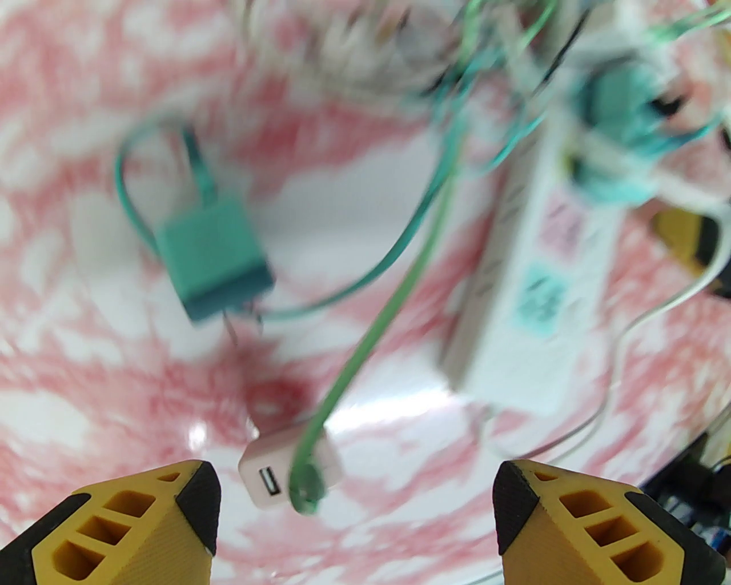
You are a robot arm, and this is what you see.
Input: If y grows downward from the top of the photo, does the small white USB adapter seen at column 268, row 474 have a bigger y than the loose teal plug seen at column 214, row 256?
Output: Yes.
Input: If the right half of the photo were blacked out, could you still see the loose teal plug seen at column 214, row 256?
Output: Yes.
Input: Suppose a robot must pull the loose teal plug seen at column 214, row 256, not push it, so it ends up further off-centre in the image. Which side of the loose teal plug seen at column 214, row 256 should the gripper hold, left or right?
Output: Left.
